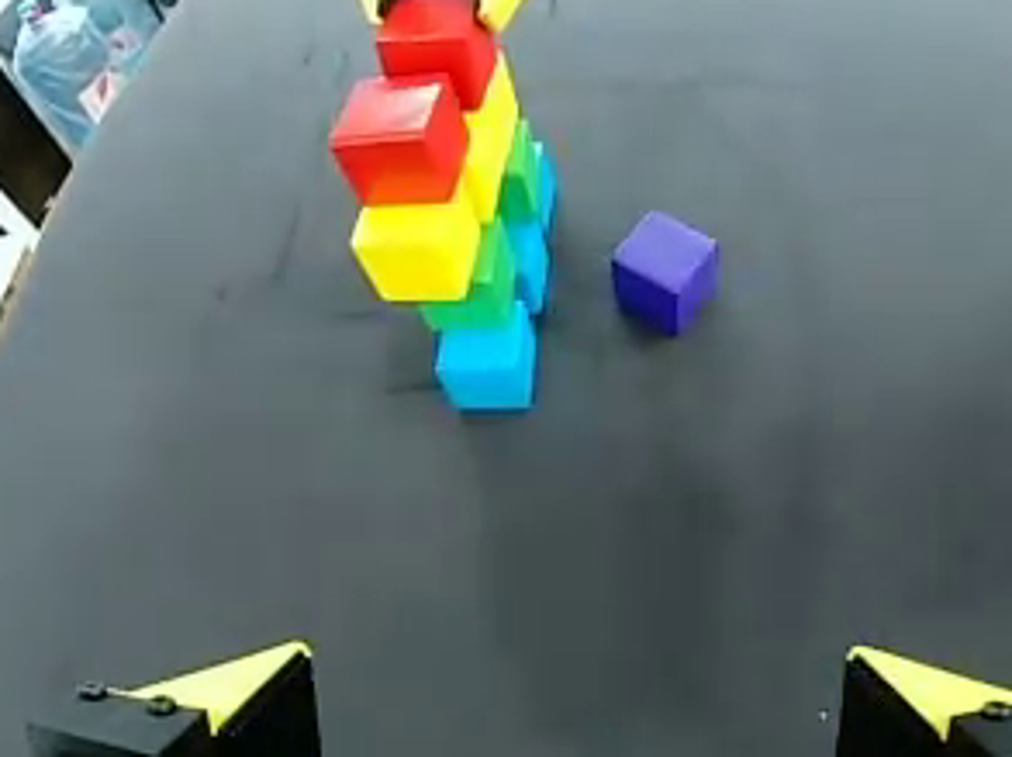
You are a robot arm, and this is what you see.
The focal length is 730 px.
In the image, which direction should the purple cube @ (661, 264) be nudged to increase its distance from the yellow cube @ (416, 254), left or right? right
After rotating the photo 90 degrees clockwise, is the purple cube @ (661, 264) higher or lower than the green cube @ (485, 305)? lower
